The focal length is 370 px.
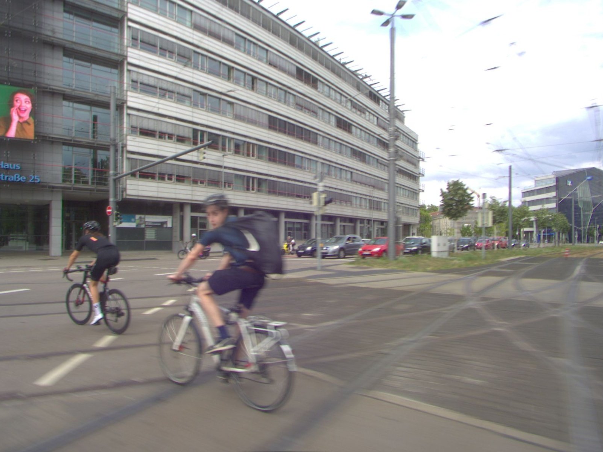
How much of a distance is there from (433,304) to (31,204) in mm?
32321

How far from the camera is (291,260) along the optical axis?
121 inches

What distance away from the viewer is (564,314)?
790cm

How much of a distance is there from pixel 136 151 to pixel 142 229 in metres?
6.30

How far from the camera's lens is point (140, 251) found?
3035 cm

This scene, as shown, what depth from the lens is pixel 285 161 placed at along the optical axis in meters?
40.7

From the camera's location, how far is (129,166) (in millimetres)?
27967

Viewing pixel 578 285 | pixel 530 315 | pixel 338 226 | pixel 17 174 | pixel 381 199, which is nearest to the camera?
pixel 530 315

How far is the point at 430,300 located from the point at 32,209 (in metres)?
34.1

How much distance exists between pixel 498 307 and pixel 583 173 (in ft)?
68.5

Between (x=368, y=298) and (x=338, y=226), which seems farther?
(x=338, y=226)

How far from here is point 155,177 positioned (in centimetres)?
3447

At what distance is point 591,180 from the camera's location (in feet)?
89.9

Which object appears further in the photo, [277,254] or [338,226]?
[338,226]

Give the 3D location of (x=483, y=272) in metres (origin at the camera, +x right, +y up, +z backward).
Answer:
(8.61, -2.14, -17.98)

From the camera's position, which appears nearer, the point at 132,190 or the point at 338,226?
the point at 132,190

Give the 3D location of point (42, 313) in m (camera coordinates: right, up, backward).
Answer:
(-5.21, -1.70, -7.16)

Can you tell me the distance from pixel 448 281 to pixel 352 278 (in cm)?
348

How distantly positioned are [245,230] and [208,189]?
30592mm

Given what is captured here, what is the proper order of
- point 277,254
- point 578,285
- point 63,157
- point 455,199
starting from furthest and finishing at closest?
point 455,199 > point 63,157 > point 578,285 > point 277,254

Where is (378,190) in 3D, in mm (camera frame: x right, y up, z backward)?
(12342, 5480, -60271)

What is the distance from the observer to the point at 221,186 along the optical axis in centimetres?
3381

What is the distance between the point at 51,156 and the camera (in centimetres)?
2566
